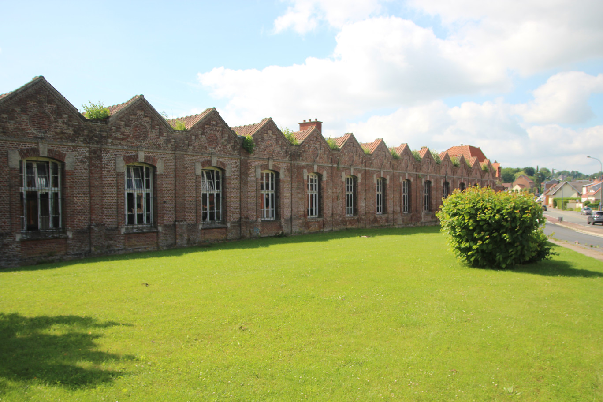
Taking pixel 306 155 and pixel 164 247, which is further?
pixel 306 155

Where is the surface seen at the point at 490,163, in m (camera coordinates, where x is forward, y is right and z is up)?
(48.84, 22.93, 4.58)

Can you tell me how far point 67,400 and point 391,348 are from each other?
14.7ft

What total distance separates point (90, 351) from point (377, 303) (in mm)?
5543

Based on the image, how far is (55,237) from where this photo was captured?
46.3 ft

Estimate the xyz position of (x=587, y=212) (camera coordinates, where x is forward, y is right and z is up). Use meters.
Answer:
(64.62, 45.99, -1.88)

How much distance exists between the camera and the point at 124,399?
4.74m

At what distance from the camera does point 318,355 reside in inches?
240

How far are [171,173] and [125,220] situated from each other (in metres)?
2.78

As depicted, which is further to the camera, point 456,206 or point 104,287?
point 456,206

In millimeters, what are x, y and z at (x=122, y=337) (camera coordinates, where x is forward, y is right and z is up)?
(6566, -2925, -2227)

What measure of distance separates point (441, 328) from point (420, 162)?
29996 millimetres

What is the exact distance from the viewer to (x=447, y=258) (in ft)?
49.6

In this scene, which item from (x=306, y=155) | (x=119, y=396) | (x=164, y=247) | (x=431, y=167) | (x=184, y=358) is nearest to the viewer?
(x=119, y=396)

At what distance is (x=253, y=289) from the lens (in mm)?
9750

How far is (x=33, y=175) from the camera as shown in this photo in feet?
45.3

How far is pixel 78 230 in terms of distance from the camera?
1469 centimetres

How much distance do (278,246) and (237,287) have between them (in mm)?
8190

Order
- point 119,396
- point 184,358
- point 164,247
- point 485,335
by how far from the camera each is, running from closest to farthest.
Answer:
1. point 119,396
2. point 184,358
3. point 485,335
4. point 164,247

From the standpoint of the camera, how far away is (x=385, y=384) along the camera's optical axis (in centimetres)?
531

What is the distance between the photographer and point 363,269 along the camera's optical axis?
1255cm

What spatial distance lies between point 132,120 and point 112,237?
187 inches

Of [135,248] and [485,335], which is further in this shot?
[135,248]
